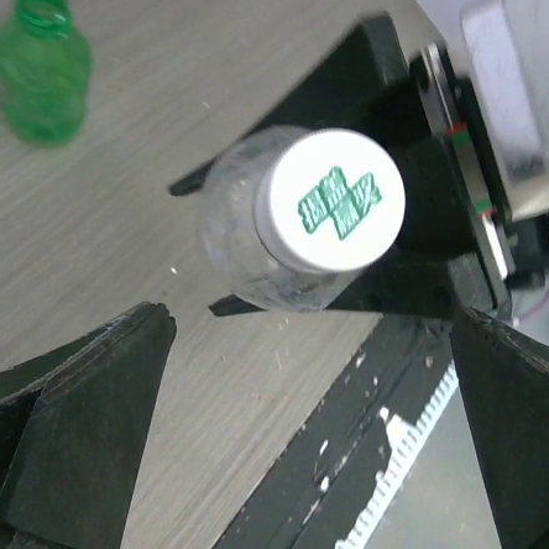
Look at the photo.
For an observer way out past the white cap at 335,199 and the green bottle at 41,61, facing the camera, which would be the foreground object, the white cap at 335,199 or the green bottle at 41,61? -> the green bottle
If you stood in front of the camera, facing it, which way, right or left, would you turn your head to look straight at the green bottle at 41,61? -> right
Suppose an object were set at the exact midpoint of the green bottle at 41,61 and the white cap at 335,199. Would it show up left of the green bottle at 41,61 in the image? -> no
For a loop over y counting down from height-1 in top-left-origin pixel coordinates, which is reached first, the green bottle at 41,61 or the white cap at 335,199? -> the white cap
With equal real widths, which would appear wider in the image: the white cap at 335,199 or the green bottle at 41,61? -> the white cap
